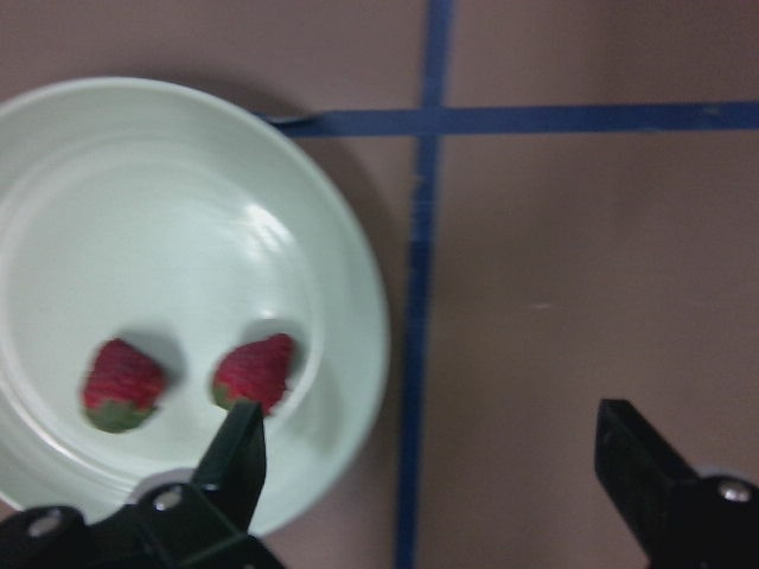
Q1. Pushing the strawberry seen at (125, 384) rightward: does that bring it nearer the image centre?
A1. yes

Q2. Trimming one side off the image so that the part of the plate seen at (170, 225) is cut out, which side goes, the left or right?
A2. left

